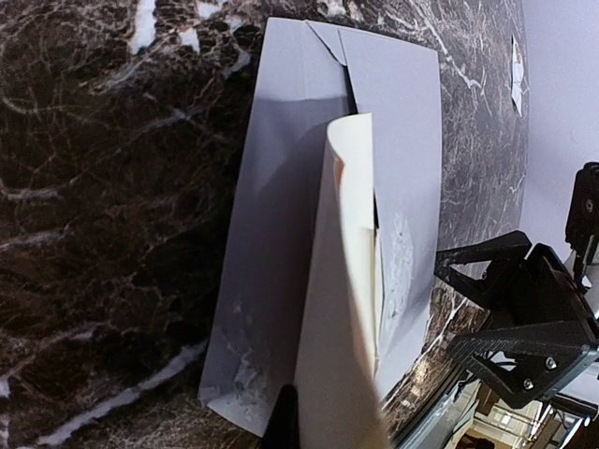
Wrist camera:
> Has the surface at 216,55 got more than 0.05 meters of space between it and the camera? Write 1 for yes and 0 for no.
1
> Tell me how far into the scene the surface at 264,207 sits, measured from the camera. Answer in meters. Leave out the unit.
0.101
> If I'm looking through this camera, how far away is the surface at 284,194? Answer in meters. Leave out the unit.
0.105
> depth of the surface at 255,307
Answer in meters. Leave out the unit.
0.106
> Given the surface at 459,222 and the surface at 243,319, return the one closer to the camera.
surface at 243,319
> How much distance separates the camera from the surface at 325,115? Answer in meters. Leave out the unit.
0.111
